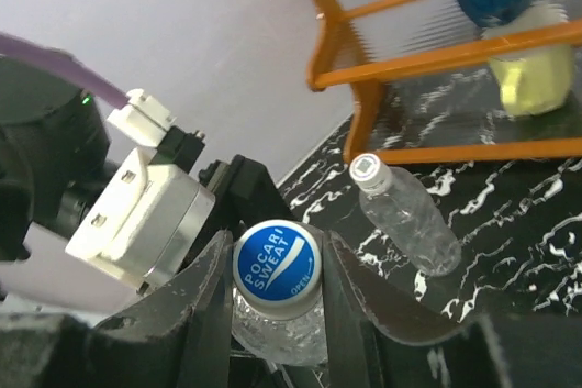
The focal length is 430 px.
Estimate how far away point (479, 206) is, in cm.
53.4
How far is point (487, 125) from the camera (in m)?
0.584
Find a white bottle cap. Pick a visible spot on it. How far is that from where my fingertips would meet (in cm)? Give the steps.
Where the fingertips would meet: pixel (279, 241), depth ≈ 14.9 cm
White bottle cap: pixel (276, 254), depth ≈ 12.8 cm
Forward = object depth − fingertip depth = 12.8 − 14.9 = -2.1 cm
Right of the fingertips ≈ -0.1 cm
Down from the fingertips ≈ 0.1 cm
Total distance = √(forward² + right² + down²) = √((-2.1)² + (-0.1)² + 0.1²) = 2.1 cm
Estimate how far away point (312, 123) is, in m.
0.807
